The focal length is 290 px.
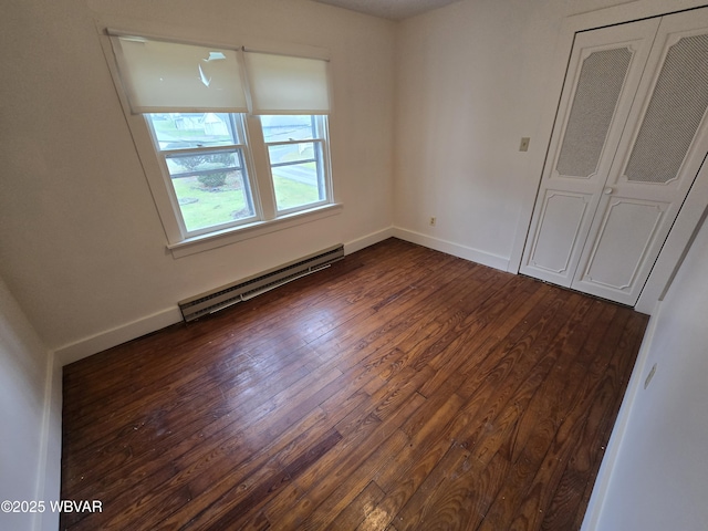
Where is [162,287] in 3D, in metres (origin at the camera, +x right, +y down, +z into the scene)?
(-1.53, 0.17, 2.30)

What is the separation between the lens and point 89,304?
2039mm

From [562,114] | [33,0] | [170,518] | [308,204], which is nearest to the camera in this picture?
[170,518]

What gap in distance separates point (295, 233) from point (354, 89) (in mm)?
1601

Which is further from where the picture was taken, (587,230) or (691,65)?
(587,230)

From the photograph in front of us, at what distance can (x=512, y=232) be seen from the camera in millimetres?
2887

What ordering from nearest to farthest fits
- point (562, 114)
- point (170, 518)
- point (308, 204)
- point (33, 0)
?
1. point (170, 518)
2. point (33, 0)
3. point (562, 114)
4. point (308, 204)

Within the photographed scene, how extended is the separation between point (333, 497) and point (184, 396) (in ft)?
3.60

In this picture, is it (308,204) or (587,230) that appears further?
(308,204)

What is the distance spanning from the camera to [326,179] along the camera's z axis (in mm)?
3092

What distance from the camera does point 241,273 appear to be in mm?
2699

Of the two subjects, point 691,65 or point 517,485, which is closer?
point 517,485

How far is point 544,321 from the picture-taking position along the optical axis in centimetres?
228

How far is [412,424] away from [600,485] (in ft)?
2.64

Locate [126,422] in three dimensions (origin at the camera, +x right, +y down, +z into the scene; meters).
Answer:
(-1.28, 0.88, 1.63)

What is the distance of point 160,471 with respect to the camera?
54.8 inches

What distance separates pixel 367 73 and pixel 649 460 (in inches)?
136

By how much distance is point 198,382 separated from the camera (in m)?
1.87

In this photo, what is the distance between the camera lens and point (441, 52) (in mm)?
2816

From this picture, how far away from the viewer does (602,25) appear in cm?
200

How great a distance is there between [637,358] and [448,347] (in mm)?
1174

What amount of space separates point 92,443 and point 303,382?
1.12 meters

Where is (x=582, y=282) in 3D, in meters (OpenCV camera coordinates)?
(2.03, 0.15, 2.58)
